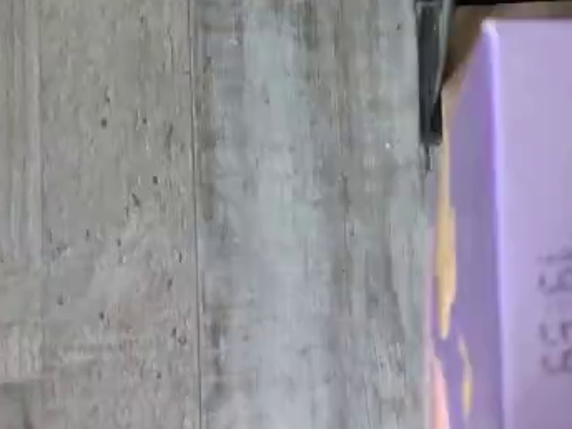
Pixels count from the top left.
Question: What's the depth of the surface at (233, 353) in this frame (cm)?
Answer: 37.3 centimeters, roughly.

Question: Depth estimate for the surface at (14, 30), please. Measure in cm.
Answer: Around 39.0 centimeters.

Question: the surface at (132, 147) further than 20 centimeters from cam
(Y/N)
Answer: Y

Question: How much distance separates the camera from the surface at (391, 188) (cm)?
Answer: About 37.2 centimeters.

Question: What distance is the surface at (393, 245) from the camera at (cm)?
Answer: Depth: 37.0 centimeters.

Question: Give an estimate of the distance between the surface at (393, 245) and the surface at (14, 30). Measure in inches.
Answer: The distance is about 6.4 inches.

